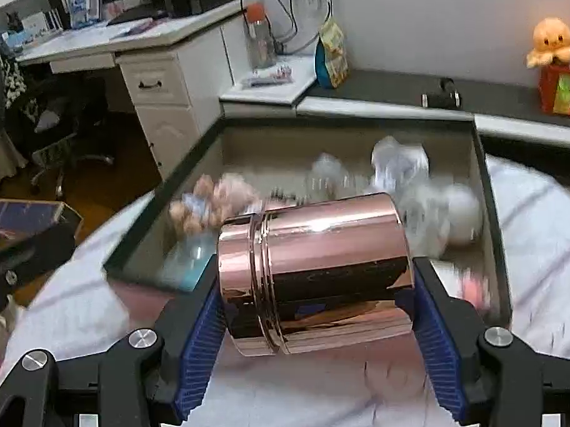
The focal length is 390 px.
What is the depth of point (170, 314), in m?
0.083
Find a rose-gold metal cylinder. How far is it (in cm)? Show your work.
Location: (309, 276)
Edge pixels: (220, 290), (410, 263)
Size in pixels = √((410 − 220)² + (290 − 263)²) = 192 px
Physical size ≈ 5.1 cm
Depth = focal length × physical size / size in pixels = 390 × 5.1 / 192 = 10.4 cm
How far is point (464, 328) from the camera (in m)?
0.079
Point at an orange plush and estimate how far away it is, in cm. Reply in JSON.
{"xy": [552, 37], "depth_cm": 97.2}
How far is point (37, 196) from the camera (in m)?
1.726
